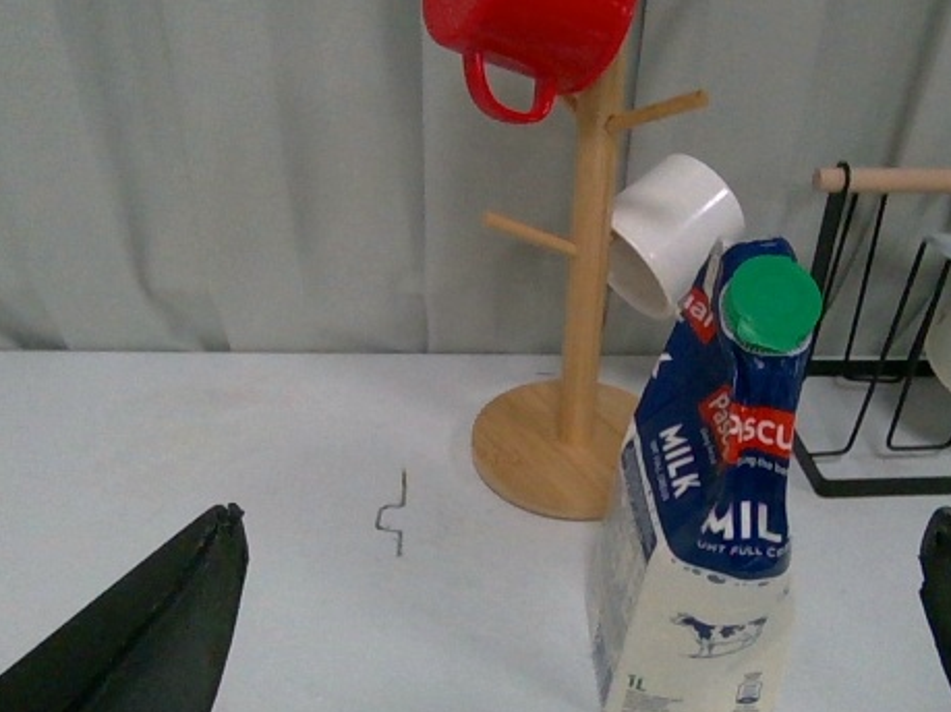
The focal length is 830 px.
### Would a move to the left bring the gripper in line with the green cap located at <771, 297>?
no

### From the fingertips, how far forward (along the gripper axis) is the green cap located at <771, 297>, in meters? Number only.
0.154

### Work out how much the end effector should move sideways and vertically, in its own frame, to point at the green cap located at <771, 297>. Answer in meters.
0.079 right / 0.049 down

